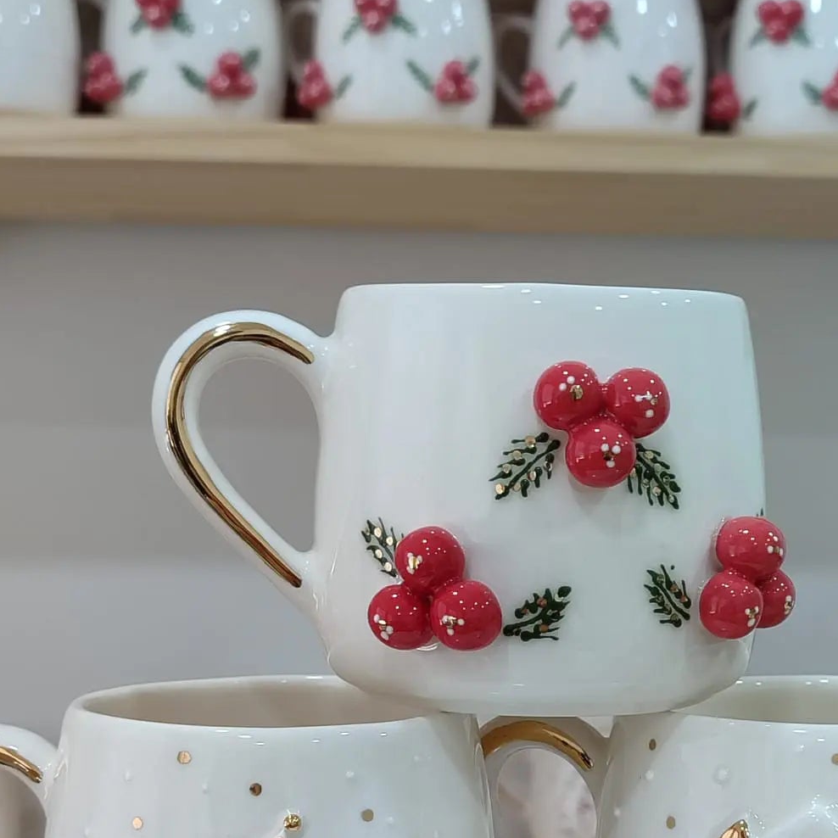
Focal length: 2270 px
### Is the width of the mug handle loop at pixel (x=192, y=446) above 6 cm?
nope

### What is the longest measurement of the mug handle loop at pixel (x=192, y=446)?
about 7.2 cm

### Measure the straight-line distance from the white mug with red flower at pixel (x=511, y=492) to the mug handle loop at pixel (x=192, y=446).
about 8.6 cm

### Need depth of the mug handle loop at pixel (x=192, y=446) from the camera.
about 53.8 cm

